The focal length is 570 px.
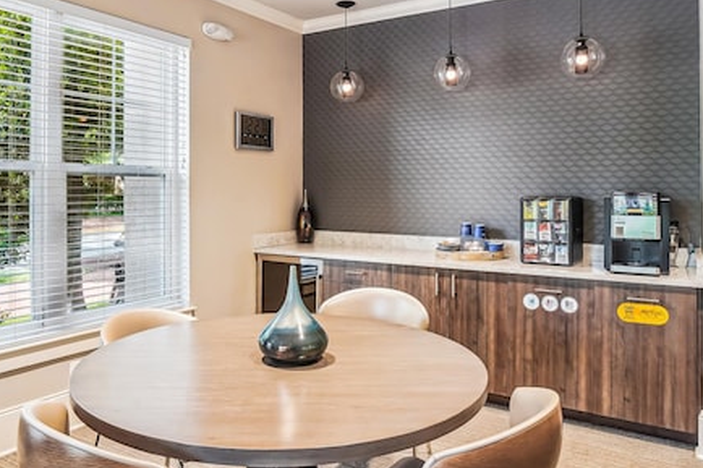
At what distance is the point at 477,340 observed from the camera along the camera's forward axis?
359 cm

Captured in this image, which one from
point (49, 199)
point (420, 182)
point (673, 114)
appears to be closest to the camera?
point (49, 199)

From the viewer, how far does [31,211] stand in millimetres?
2831

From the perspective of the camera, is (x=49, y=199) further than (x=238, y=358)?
Yes

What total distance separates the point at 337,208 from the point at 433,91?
3.96 ft

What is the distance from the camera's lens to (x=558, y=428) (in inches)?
57.4

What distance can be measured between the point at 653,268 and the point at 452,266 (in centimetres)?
106

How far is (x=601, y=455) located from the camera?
9.90ft

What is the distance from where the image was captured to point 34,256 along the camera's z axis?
113 inches

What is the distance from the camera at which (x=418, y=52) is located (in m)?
4.30

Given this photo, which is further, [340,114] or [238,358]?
[340,114]

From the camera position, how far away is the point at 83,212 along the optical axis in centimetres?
310

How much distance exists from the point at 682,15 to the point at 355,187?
2.42m

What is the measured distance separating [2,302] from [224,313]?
1610 mm

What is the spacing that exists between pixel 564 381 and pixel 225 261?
2286mm

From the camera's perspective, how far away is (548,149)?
3.91 meters

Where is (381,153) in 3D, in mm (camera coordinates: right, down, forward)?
(228, -642, 4521)

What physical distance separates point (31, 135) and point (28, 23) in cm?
57

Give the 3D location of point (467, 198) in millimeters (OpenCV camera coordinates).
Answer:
(822, -262, 4199)

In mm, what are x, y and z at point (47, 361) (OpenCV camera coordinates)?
(-1600, 673, 2941)

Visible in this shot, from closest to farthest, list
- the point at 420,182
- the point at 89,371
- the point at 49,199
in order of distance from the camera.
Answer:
the point at 89,371, the point at 49,199, the point at 420,182

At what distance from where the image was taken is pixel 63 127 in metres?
2.96

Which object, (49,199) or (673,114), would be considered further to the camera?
(673,114)
